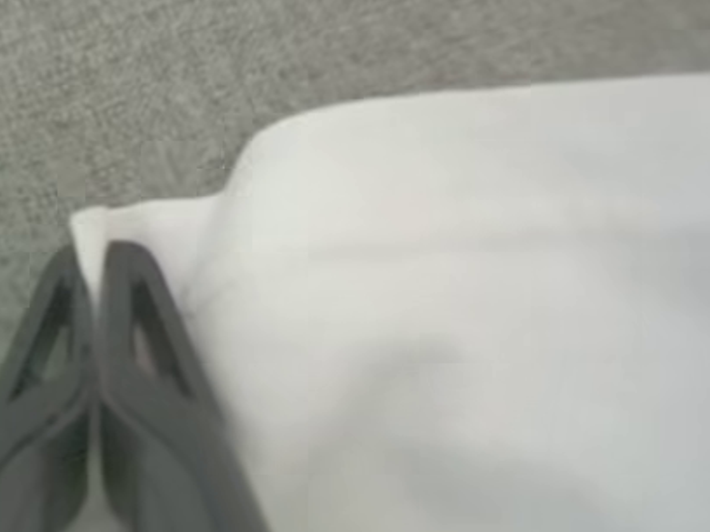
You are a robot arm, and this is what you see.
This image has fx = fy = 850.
Operator: In terms of depth, which comes first from the camera: the point at column 348, row 13 or the point at column 152, row 428?
Robot: The point at column 152, row 428
Operator: Give me the range from the camera to the point at column 124, row 289. Give it in cm.
Robot: 9.0 centimeters
Operator: From the camera, how far is the point at column 65, row 53? Give it in cm.
Robot: 10.1 centimeters
